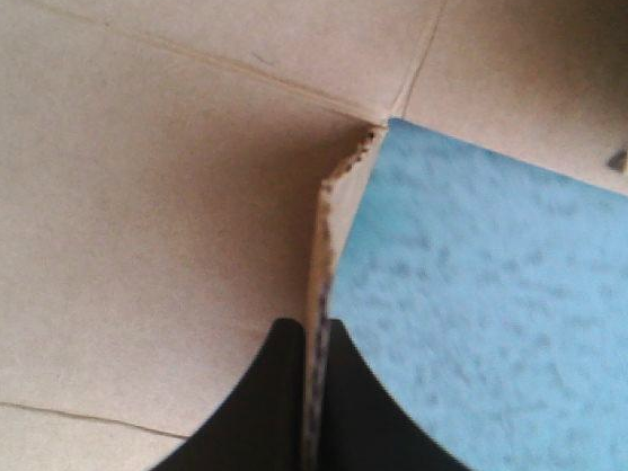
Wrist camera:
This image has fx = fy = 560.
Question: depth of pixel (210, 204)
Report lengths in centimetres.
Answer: Pixel (210, 204) is at a depth of 13.5cm.

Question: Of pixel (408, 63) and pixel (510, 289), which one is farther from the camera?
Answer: As for pixel (510, 289) and pixel (408, 63), the farther away is pixel (510, 289).

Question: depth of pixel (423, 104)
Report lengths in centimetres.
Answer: Looking through the camera, pixel (423, 104) is about 13.7cm away.

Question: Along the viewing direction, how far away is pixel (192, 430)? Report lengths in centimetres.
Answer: The distance between the camera and pixel (192, 430) comes out to 15.4cm.

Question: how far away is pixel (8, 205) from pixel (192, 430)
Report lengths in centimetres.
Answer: The 3D distance between pixel (192, 430) and pixel (8, 205) comes to 7.5cm.

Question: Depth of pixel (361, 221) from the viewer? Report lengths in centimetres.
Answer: In camera coordinates, pixel (361, 221) has a depth of 14.4cm.

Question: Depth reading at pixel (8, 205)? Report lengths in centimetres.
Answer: Seen from the camera, pixel (8, 205) lies at a depth of 12.7cm.

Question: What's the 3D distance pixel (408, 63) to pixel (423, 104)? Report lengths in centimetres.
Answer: Straight-line distance, pixel (408, 63) to pixel (423, 104): 1.1cm.

